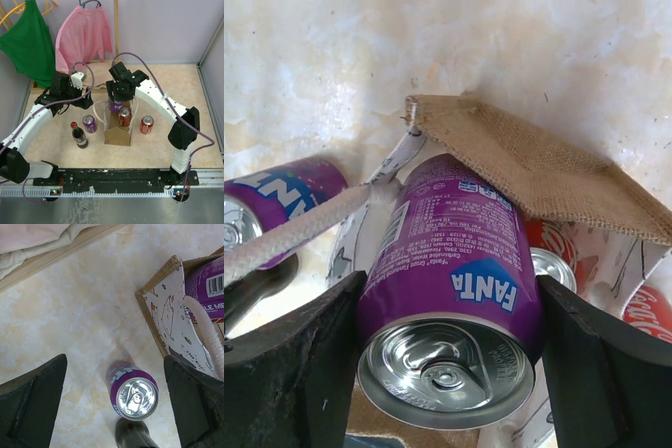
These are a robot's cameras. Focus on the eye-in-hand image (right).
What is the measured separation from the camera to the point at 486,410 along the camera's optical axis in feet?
0.387

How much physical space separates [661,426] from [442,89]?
27.8cm

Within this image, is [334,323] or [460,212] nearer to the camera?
[334,323]

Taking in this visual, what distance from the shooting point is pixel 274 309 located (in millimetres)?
406

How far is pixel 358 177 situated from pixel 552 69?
187 millimetres

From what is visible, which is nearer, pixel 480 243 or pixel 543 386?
pixel 480 243

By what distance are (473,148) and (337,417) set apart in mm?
125

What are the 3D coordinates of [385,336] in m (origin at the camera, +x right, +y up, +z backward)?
(-0.017, -0.031, -0.101)

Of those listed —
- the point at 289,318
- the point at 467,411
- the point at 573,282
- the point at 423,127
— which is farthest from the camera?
the point at 573,282

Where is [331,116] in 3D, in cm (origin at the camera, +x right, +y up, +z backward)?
(-10.0, 9.2, -32.0)

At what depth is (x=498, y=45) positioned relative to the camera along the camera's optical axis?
0.275m

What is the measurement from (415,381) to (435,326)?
0.025 meters

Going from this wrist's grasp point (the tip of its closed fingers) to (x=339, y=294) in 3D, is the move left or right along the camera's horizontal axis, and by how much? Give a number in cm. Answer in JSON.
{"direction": "left", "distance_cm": 3.6}

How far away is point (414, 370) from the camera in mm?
110

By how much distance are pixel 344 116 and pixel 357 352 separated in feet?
0.810

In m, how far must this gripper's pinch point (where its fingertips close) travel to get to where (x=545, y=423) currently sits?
0.119

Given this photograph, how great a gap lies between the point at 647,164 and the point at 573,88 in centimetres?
8.3

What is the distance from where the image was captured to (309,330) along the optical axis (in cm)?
8.8

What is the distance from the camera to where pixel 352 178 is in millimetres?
335

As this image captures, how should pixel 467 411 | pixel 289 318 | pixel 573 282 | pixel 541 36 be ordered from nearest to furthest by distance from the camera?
1. pixel 289 318
2. pixel 467 411
3. pixel 573 282
4. pixel 541 36

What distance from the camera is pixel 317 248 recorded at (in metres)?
0.368

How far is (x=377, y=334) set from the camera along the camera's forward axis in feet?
0.330

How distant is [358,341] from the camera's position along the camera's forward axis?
112mm

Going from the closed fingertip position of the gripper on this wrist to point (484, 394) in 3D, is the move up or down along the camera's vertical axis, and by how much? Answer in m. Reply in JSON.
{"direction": "down", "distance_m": 0.032}

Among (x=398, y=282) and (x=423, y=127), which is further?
(x=423, y=127)

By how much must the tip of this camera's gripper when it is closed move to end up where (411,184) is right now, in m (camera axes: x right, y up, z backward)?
(-0.018, 0.039, -0.013)

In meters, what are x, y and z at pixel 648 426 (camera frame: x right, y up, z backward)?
(0.034, -0.034, -0.059)
